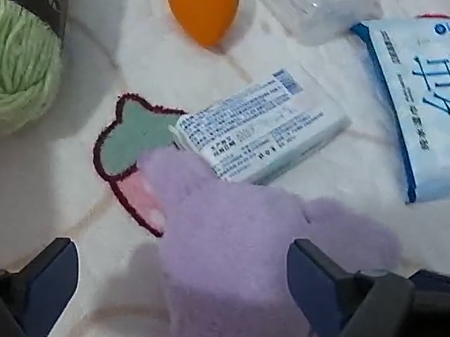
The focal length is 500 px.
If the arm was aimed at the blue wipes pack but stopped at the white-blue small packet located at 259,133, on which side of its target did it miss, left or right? Left.
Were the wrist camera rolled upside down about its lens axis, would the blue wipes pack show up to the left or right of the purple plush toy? Left.
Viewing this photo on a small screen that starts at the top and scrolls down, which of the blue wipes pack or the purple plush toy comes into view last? The purple plush toy.
